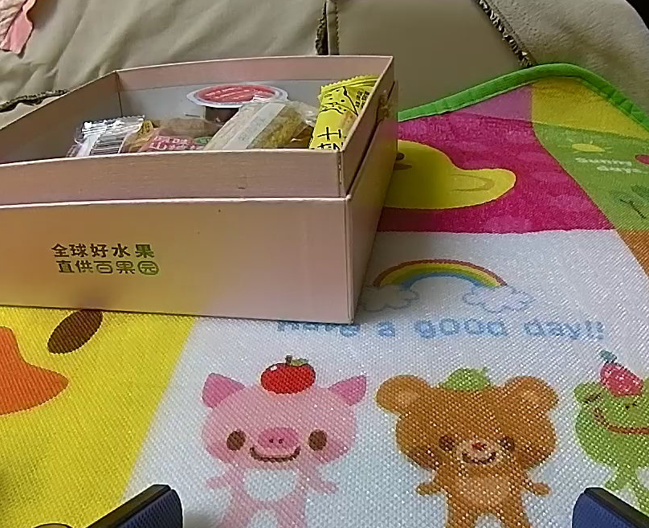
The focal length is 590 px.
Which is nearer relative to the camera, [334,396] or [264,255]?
[334,396]

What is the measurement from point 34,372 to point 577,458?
0.630ft

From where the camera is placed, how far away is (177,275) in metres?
0.222

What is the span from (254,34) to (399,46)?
636 millimetres

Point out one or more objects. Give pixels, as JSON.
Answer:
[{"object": "red-lidded cup", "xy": [234, 96]}, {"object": "yellow packet", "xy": [340, 119]}]

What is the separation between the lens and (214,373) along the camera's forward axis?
0.200 metres

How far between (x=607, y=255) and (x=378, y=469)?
0.539 ft

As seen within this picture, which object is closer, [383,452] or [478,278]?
[383,452]

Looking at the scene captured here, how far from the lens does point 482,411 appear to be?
0.578 ft

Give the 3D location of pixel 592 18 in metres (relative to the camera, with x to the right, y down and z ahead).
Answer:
(0.200, -0.197, 0.405)

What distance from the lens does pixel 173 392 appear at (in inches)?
7.59

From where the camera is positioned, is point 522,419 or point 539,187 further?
point 539,187

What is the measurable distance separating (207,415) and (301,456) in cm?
3.6

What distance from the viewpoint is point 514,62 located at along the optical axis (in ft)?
1.431

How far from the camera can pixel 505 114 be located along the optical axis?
1.464 feet

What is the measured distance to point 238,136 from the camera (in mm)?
257

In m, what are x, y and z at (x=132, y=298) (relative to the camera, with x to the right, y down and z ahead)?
(-0.077, 0.012, 0.232)

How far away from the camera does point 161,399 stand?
19.1 cm
